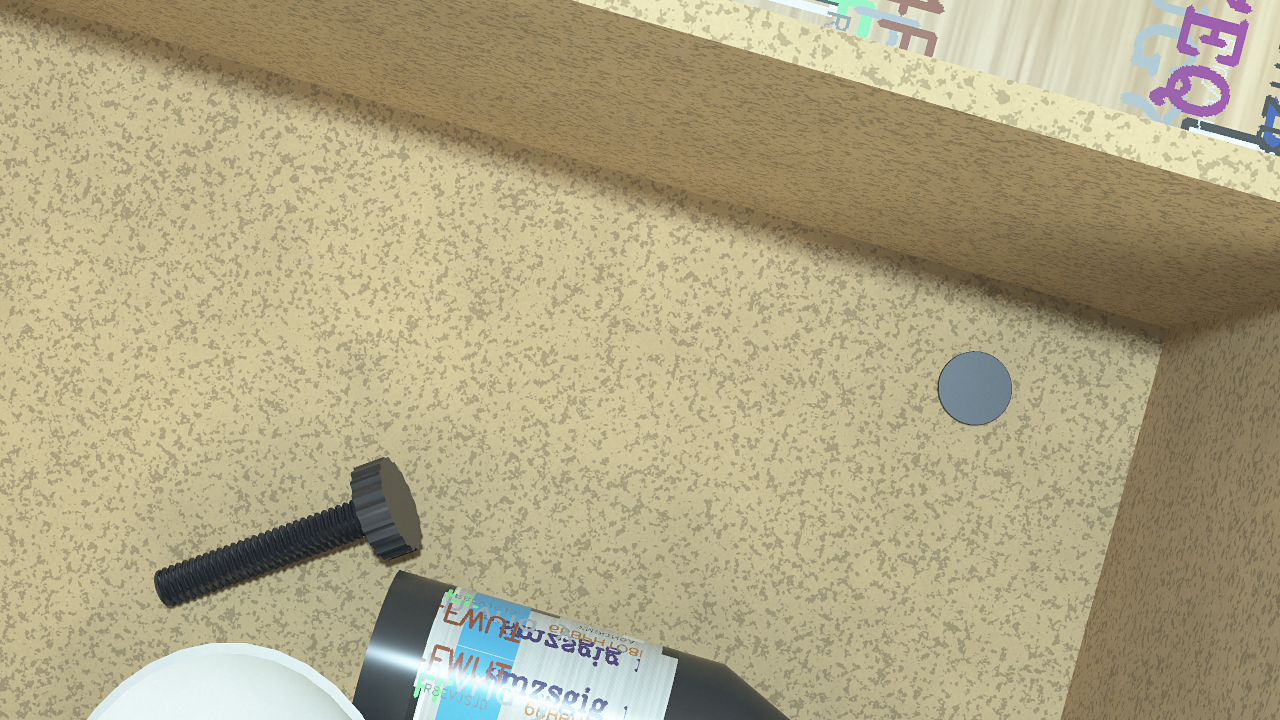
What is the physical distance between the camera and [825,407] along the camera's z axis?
622 mm

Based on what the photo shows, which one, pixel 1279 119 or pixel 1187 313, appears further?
pixel 1279 119

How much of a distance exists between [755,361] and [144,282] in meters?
0.185

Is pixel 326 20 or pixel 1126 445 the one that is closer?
pixel 326 20

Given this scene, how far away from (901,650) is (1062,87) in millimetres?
177

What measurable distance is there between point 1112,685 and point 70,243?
1.082ft

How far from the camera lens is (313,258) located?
0.624 m

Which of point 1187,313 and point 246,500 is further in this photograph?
point 246,500

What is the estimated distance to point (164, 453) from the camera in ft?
2.038

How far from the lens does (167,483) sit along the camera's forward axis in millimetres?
621

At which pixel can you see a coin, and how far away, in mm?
(974, 388), 620 mm

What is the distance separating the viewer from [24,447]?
2.038 ft

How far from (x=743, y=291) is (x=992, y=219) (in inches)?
4.66

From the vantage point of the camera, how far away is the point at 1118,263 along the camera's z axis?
53.3 cm

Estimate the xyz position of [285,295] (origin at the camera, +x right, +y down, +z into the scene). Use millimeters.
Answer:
(-106, -19, 624)

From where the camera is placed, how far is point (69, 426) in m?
0.622

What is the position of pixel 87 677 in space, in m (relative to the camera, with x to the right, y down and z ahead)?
(-0.164, 0.094, 0.617)

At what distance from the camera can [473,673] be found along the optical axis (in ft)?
1.863
